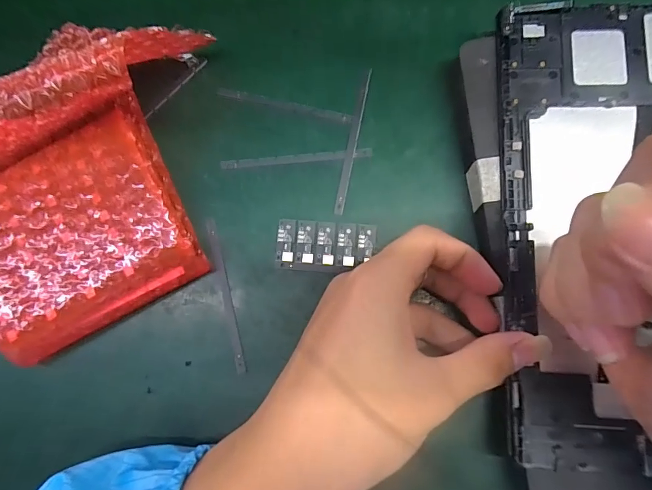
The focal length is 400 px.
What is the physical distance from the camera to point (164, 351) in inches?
9.32

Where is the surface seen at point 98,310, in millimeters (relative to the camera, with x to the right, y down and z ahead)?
(-130, 38, 229)

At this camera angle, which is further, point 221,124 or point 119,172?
point 221,124

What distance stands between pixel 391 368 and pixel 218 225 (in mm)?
139

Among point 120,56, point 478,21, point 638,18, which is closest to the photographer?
point 120,56

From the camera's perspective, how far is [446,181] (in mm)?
241

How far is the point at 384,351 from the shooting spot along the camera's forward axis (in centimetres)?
16.5

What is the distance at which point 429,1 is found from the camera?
26.1 cm

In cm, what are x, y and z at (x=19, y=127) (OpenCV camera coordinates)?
(-16.2, -6.2, 21.1)

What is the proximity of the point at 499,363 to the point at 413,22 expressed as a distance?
213mm

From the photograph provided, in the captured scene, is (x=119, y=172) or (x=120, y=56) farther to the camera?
(x=119, y=172)

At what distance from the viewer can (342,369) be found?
0.16 metres

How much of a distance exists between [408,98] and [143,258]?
0.18 meters

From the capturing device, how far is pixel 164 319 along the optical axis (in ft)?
0.79

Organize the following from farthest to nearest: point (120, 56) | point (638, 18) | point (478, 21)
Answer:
1. point (478, 21)
2. point (638, 18)
3. point (120, 56)

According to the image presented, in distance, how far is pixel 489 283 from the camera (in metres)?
0.20

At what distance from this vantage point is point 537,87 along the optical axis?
0.22 metres

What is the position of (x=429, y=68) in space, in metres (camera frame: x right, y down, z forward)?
(0.065, -0.111, 0.253)

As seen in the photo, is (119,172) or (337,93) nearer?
(119,172)

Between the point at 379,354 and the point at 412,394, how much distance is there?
0.02 m

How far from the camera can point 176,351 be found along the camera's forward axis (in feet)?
0.77

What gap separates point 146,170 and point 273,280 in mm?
97

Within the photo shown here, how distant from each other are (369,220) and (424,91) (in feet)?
0.29
